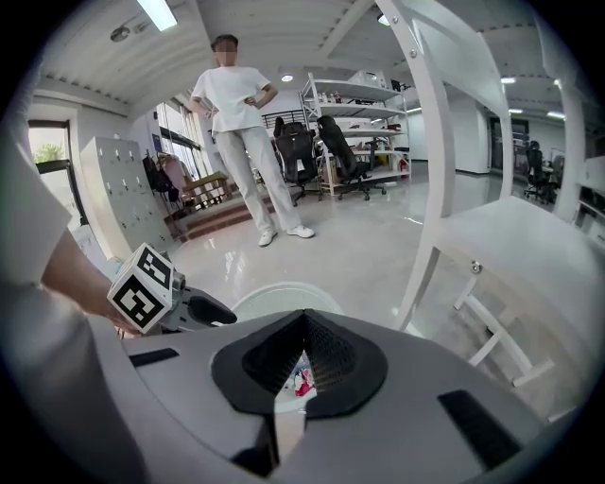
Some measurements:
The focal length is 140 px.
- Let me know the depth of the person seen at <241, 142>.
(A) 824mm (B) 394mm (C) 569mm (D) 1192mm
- A
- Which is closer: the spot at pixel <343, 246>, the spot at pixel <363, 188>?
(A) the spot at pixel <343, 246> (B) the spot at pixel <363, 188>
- A
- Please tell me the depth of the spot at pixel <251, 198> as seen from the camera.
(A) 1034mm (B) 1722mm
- A
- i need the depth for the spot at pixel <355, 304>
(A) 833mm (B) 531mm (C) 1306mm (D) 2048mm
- B
